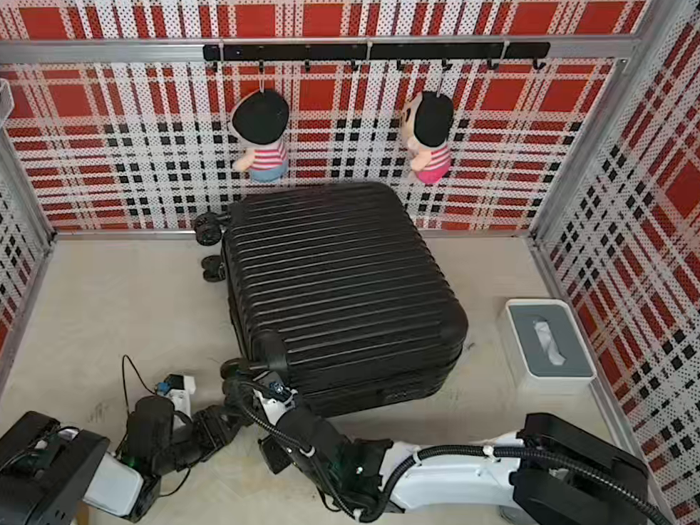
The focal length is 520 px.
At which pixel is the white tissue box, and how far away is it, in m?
(545, 345), 0.979 m
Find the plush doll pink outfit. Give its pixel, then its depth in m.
(428, 118), 0.963 m
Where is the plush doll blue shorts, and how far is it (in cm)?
(259, 117), 94.1 cm
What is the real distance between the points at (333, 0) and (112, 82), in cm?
43.0
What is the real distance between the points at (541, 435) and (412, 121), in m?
0.640
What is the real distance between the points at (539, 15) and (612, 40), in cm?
14.4
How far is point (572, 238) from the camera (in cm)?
116.5
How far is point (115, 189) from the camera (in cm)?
119.3
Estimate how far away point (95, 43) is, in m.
0.918
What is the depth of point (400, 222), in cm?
98.4
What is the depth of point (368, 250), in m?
0.905
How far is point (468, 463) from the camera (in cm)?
52.5
